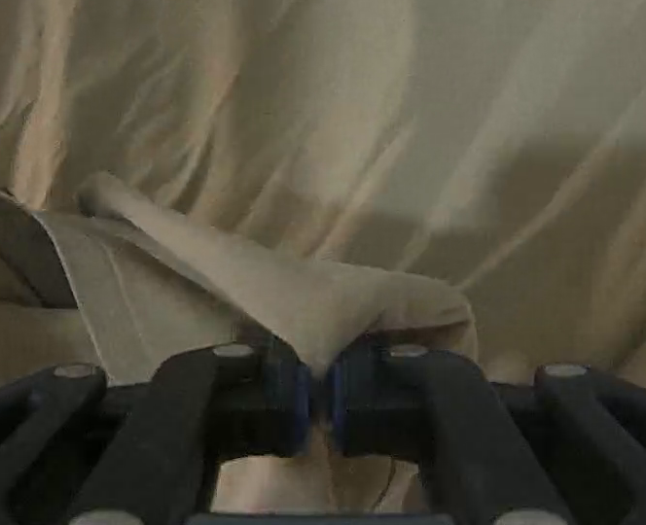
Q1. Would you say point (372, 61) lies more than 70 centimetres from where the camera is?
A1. no

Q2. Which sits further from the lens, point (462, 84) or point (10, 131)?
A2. point (10, 131)

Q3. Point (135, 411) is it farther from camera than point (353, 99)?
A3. no

